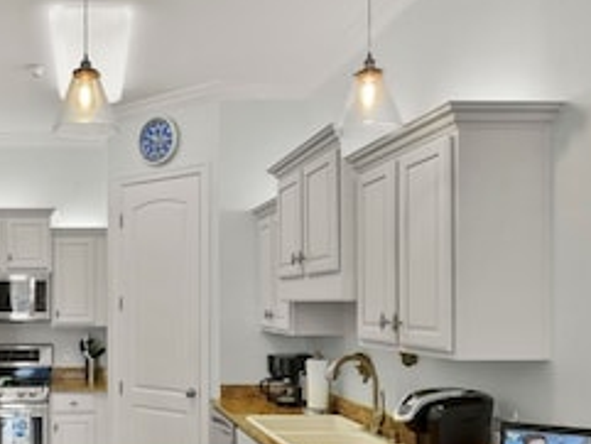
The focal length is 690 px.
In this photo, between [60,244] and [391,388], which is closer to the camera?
[391,388]

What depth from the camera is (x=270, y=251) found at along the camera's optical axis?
4.09 m

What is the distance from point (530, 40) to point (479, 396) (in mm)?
1172

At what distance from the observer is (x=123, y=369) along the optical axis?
15.0 feet

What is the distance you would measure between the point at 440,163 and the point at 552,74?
16.7 inches

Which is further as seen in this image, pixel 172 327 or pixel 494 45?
pixel 172 327

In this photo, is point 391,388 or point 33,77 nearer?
point 391,388

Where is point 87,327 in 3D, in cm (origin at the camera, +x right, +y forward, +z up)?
(-167, 527, -84)

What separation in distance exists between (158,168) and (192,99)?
19.8 inches

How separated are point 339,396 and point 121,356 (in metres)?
1.56

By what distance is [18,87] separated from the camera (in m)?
4.21

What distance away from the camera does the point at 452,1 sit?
3.07 m

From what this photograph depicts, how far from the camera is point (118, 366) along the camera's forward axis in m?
4.58

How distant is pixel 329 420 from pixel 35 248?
2.74 metres

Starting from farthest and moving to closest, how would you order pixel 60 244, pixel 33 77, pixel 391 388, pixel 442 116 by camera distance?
pixel 60 244, pixel 33 77, pixel 391 388, pixel 442 116

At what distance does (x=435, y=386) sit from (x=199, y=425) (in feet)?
5.93

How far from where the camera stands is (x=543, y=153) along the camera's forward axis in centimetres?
244

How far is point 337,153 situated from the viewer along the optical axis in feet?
10.6

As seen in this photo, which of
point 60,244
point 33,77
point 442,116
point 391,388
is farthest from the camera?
point 60,244

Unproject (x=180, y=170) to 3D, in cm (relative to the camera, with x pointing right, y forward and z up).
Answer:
(-78, 457, 34)

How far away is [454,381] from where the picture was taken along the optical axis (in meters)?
2.87

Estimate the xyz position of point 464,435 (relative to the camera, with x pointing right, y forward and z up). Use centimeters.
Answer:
(53, 244, -71)
